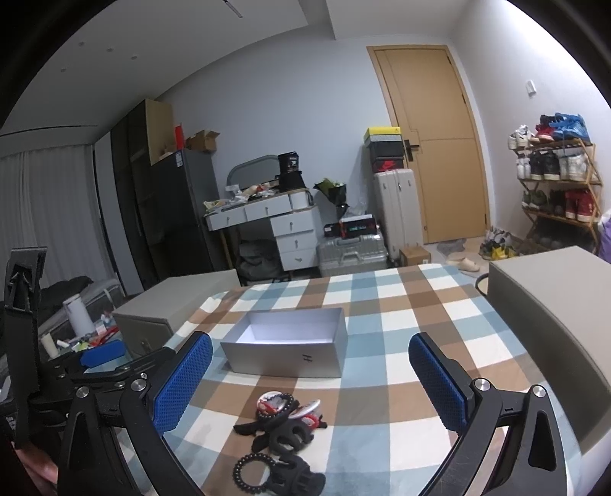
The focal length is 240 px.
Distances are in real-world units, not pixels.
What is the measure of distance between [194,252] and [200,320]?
5.740ft

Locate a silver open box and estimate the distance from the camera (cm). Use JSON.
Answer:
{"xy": [286, 356], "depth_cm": 30.9}

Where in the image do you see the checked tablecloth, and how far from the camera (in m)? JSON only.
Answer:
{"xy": [396, 312], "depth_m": 0.433}

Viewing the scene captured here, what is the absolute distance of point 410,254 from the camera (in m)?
1.50

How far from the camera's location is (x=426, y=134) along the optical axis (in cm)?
179.8

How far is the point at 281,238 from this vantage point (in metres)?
1.91

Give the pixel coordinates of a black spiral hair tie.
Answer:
[250,469]

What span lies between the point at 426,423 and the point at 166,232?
256.1 cm

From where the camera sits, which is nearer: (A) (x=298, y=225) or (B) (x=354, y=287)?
(B) (x=354, y=287)

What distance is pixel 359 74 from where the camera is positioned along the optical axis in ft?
5.54

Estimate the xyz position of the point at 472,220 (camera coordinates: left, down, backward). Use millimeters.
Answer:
(-1638, -454, -1974)

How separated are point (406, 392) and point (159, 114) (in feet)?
10.37

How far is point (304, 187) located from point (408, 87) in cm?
149.7

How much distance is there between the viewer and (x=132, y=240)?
7.471 feet

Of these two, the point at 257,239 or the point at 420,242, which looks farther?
the point at 257,239

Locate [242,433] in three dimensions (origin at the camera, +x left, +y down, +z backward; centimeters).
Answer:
(8.5, 20.6, -22.5)

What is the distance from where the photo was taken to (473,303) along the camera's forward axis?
1.234 feet

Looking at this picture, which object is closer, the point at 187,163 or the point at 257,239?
the point at 187,163

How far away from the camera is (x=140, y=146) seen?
1860mm

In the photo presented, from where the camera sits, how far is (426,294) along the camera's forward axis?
46.2cm
